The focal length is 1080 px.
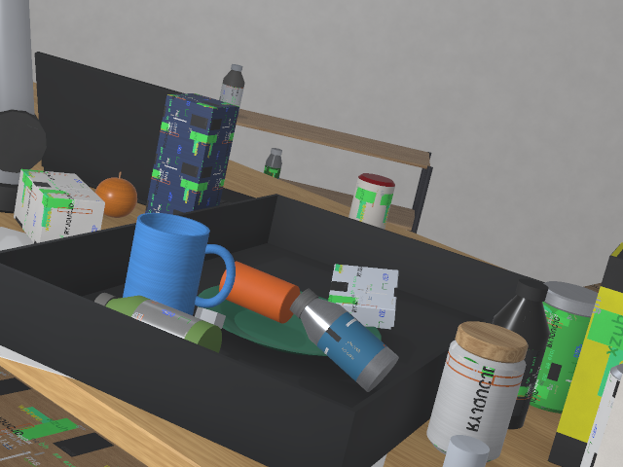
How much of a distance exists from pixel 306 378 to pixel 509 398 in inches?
8.42

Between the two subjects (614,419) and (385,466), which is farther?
(385,466)

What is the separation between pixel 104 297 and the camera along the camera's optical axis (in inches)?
42.00

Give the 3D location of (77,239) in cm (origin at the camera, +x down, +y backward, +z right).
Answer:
(0.7, -112.9, -24.7)

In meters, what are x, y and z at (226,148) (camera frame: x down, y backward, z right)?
(-0.111, -1.408, -0.111)

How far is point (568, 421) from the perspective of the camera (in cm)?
101.5

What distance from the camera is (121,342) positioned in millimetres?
940

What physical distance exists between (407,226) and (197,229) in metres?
1.70

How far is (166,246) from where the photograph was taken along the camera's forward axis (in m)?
1.10

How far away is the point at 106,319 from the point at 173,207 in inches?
18.07

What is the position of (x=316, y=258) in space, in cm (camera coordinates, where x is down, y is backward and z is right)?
(3.5, -151.4, 0.7)

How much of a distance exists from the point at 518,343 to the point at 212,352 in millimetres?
279

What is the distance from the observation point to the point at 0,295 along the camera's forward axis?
99.5cm

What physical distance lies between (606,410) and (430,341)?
15.36 inches

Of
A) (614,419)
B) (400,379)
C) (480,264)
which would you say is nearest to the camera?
(614,419)

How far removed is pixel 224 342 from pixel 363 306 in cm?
17.9

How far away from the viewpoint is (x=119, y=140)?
5.174 ft

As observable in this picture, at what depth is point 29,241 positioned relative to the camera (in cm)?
132.1

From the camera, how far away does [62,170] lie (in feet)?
5.44

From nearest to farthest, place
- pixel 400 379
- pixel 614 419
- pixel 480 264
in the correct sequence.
1. pixel 614 419
2. pixel 400 379
3. pixel 480 264

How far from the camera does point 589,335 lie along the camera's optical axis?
39.20 inches
